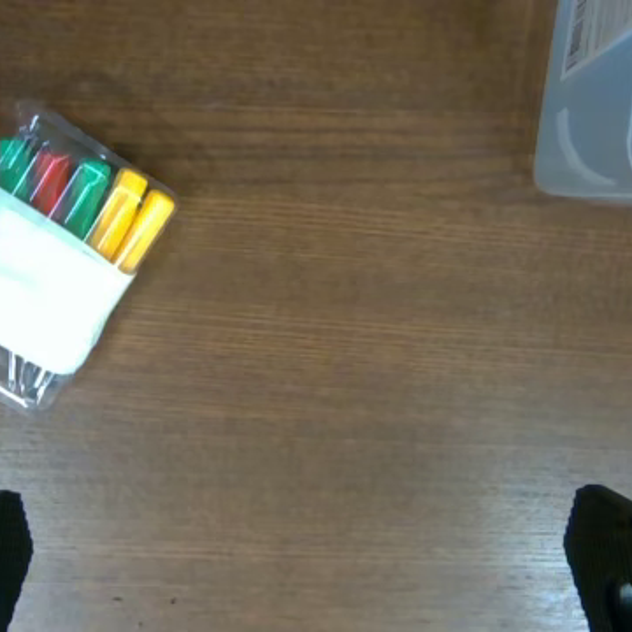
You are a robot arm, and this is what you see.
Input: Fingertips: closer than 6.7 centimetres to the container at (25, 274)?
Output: no
